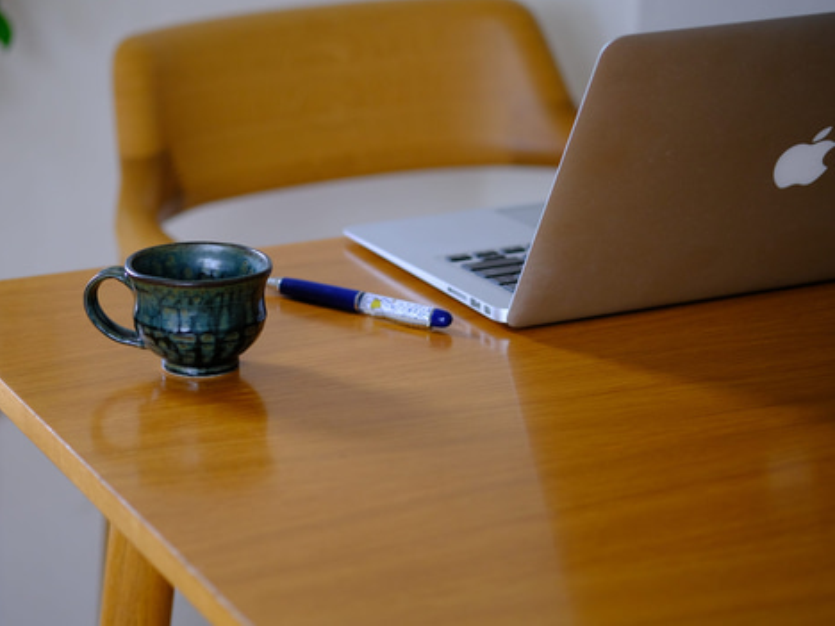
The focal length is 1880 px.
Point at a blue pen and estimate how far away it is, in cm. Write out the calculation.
Location: (363, 302)
Opposite edges: (268, 282), (450, 321)
Size in the image = √((450 − 268)² + (321 − 282)²) = 186 px
Real size ≈ 12.7 cm
Distance from the camera = focal length × real size ÷ size in the image = 1880 × 12.7 ÷ 186 = 128.4 cm
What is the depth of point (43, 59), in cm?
225.0
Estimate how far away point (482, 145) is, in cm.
210.9
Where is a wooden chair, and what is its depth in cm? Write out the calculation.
Location: (329, 100)
Opposite edges: (118, 132), (553, 68)
Size in the image = √((553 − 118)² + (132 − 68)²) = 440 px
Real size ≈ 47.7 cm
Distance from the camera = focal length × real size ÷ size in the image = 1880 × 47.7 ÷ 440 = 203.8 cm
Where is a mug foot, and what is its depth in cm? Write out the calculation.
Location: (200, 370)
Opposite edges: (165, 370), (238, 368)
Size in the image = √((238 − 165)² + (370 − 368)²) = 73 px
Real size ≈ 4.6 cm
Distance from the camera = focal length × real size ÷ size in the image = 1880 × 4.6 ÷ 73 = 118.5 cm
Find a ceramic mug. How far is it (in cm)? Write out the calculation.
Location: (188, 304)
Opposite edges: (84, 305), (263, 302)
Size in the image = √((263 − 84)² + (305 − 302)²) = 179 px
Real size ≈ 11.0 cm
Distance from the camera = focal length × real size ÷ size in the image = 1880 × 11.0 ÷ 179 = 115.5 cm
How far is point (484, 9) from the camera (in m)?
2.11
